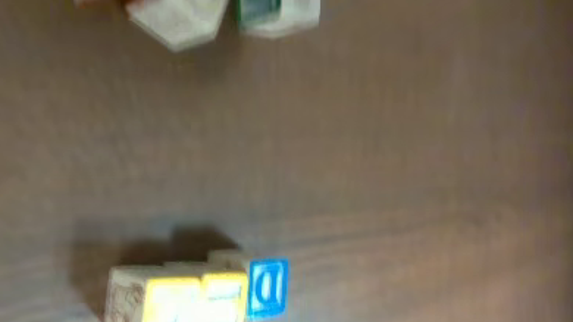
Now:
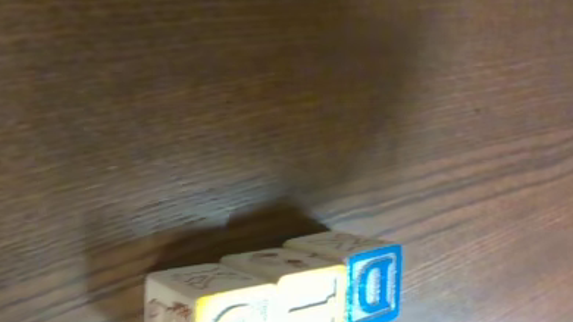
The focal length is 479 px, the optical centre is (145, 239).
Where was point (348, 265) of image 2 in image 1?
[250, 267]
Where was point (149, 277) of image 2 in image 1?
[113, 268]
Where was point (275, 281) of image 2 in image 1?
[201, 277]
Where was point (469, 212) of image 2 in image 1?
[342, 258]
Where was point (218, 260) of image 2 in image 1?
[161, 264]
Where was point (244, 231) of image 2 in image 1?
[181, 247]
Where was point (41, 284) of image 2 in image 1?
[39, 263]
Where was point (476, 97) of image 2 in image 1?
[349, 175]
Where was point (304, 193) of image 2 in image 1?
[225, 226]
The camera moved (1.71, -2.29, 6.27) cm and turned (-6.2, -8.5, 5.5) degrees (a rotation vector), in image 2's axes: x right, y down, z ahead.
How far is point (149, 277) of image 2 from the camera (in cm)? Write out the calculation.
In image 1: (113, 268)
Lens distortion: small
Corrected for the turn = (113, 268) rotated by (6.2, 8.5, -5.5) degrees = (185, 216)
Parallax in y = 216 - 277 = -61 px
Pixels from centre = 216 - 239 = -23 px
Depth = (focal length * move down - pixels from centre * move ahead) / parallax = (479 * (-2.29) - (-23) * 6.27) / (-61) = (-1096.91 - (-144.21)) / (-61) = -952.7 / (-61) = 15.6 cm
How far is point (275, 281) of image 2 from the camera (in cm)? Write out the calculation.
In image 1: (201, 277)
Lens distortion: small
Corrected for the turn = (201, 277) rotated by (6.2, 8.5, -5.5) degrees = (276, 216)
Parallax in y = 216 - 281 = -65 px
Pixels from centre = 216 - 239 = -23 px
Depth = (focal length * move down - pixels from centre * move ahead) / parallax = (479 * (-2.29) - (-23) * 6.27) / (-65) = (-1096.91 - (-144.21)) / (-65) = -952.7 / (-65) = 14.7 cm
